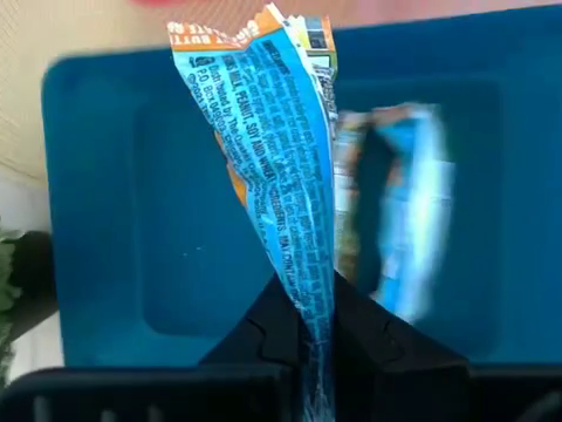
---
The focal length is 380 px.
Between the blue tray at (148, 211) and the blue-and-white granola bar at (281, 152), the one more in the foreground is the blue-and-white granola bar.
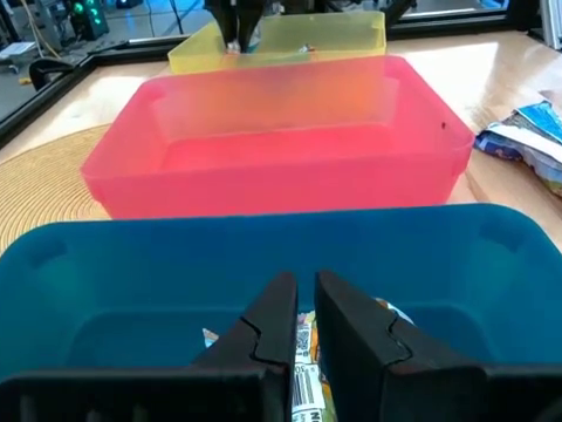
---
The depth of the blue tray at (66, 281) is 0.211 meters.
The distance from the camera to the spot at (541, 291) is 0.164 meters.
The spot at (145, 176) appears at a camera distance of 0.233 meters.
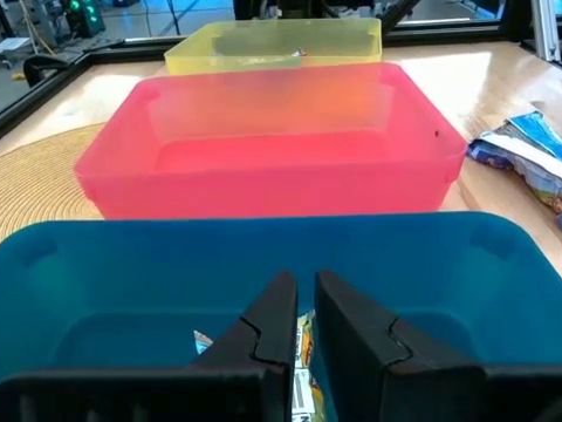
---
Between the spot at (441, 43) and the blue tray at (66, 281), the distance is 0.669 meters.
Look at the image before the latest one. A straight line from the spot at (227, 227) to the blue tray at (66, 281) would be 0.102 meters long.
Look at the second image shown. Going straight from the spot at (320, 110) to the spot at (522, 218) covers 0.250 meters.
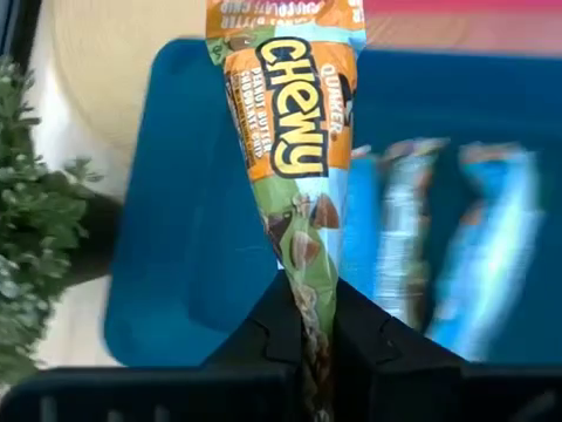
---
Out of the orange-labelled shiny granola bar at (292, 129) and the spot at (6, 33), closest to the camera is the orange-labelled shiny granola bar at (292, 129).
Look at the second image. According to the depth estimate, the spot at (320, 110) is 0.392 meters from the camera.
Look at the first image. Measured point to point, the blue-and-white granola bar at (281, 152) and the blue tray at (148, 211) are 0.200 meters apart.
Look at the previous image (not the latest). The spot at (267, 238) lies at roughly 0.196 meters from the camera.
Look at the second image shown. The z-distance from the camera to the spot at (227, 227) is 0.193 meters.
